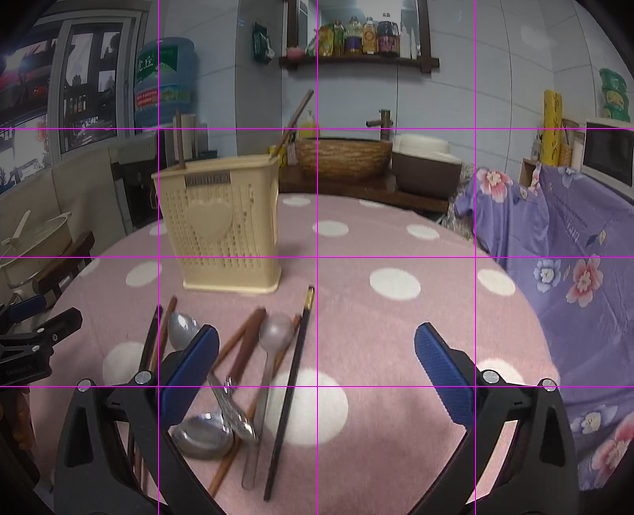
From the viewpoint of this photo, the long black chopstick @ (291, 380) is 185 millimetres away.
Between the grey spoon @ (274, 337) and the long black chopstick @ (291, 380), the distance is 44 millimetres.
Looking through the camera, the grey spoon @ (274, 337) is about 212 millimetres away.
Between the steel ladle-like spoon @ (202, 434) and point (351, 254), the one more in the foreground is the steel ladle-like spoon @ (202, 434).
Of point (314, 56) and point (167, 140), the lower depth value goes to point (167, 140).
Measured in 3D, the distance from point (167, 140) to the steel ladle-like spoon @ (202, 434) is 899 millimetres.
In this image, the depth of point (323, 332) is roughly 238 millimetres.
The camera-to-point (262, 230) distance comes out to 251 millimetres.
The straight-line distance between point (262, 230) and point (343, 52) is 1076 millimetres.
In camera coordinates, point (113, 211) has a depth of 784 millimetres.
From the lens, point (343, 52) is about 814 millimetres away.
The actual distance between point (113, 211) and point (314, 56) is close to 1150 millimetres.
